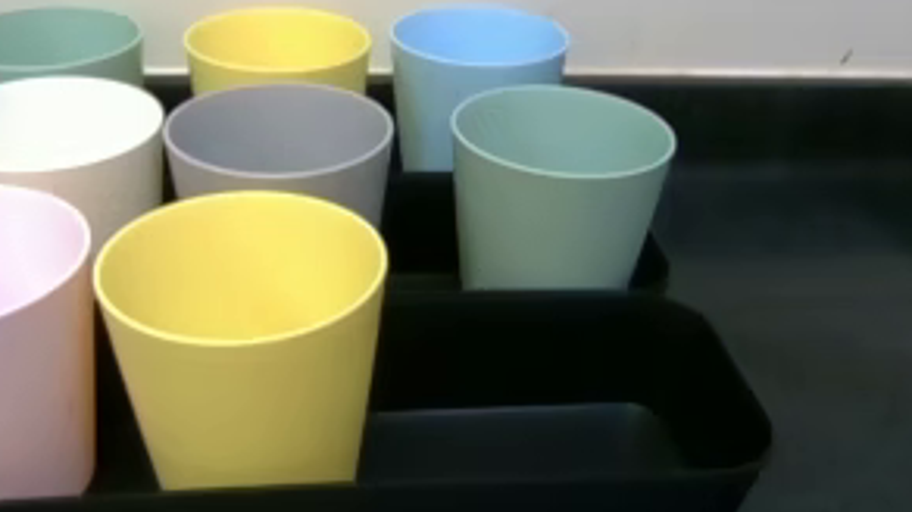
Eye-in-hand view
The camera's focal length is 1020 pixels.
What distance is the black tray located at column 566, row 441 from the camera at, in m?
=> 0.33 meters
What's the camera's distance to the yellow cup located at column 242, row 273, in m?
=> 0.30 meters
I'm curious how wide the yellow cup located at column 242, row 273 is. (Unit: m)
=> 0.06 meters
